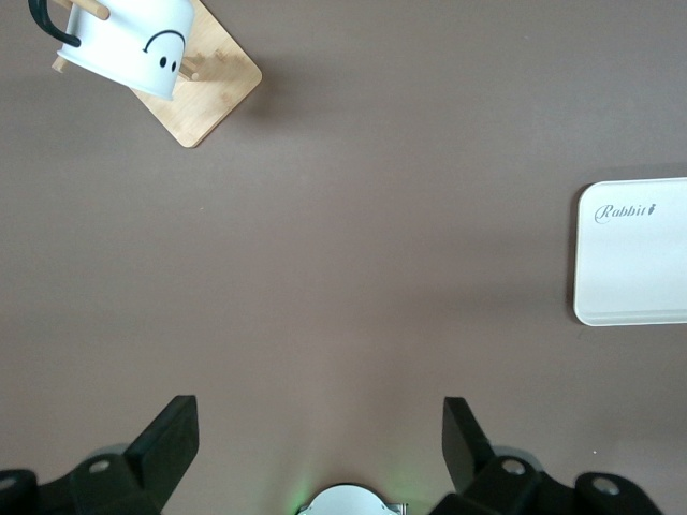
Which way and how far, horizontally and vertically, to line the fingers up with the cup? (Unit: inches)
left by 6.4 in; up by 8.7 in
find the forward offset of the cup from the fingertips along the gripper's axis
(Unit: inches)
7.6 in
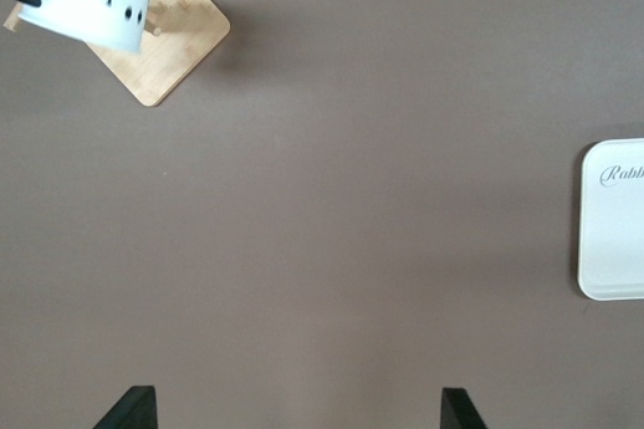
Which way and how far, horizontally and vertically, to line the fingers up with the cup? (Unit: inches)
left by 6.5 in; up by 8.5 in
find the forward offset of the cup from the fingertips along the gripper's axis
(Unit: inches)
8.7 in
